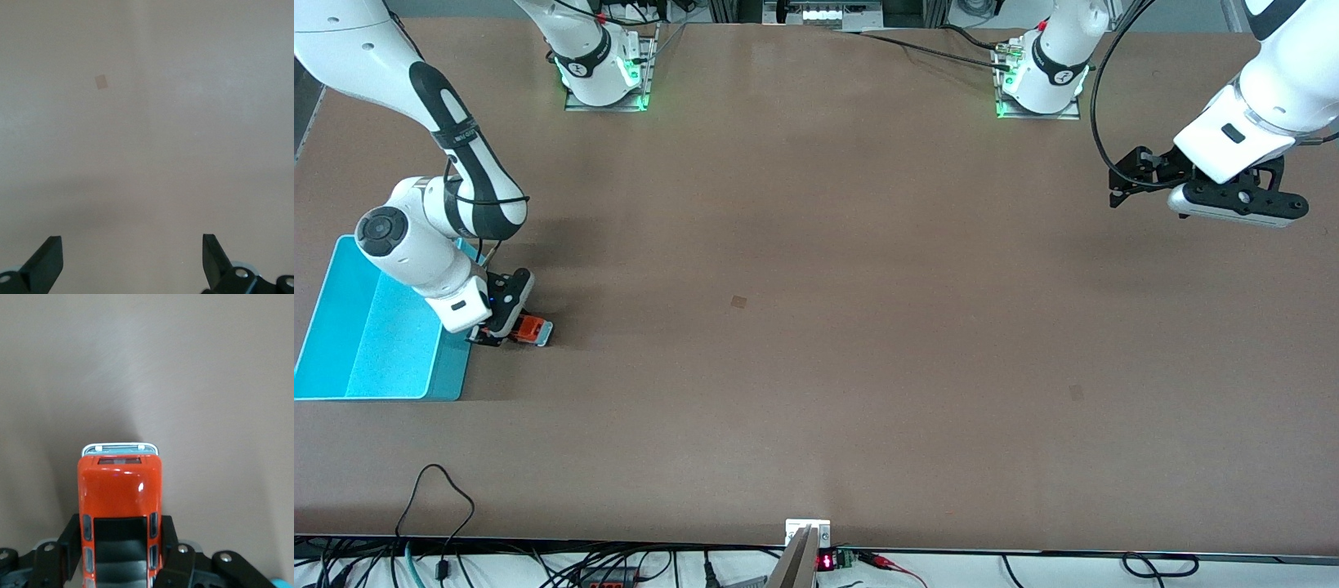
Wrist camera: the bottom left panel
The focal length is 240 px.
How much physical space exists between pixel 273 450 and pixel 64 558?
7.65 inches

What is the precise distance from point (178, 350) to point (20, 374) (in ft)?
0.411

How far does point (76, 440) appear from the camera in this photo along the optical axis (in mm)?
188

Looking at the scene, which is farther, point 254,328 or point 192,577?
point 254,328

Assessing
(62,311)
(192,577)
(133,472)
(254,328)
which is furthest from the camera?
(254,328)

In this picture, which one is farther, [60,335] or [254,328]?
[254,328]

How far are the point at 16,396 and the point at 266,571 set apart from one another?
0.895 feet

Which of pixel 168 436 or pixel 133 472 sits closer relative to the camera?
pixel 133 472

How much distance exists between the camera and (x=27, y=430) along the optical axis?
0.180 m

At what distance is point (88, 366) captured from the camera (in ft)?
0.603

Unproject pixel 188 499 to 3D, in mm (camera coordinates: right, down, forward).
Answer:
(36, 52, 209)

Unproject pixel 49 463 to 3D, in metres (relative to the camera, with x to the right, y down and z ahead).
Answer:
(-0.077, 0.017, 0.185)

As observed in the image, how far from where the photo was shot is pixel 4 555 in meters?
0.106

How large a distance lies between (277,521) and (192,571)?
0.538 feet

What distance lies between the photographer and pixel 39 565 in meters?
0.100

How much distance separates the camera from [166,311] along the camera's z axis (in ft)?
0.626

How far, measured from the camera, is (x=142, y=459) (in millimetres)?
136

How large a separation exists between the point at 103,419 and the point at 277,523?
7.47 inches

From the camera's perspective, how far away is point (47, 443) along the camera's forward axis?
184mm

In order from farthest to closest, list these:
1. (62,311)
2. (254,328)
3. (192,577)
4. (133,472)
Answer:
(254,328) > (62,311) > (133,472) > (192,577)

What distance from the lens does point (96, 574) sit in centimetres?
12.9

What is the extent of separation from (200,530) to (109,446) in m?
0.119

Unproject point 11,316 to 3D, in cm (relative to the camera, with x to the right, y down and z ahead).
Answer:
(-10.0, -9.1, 17.1)
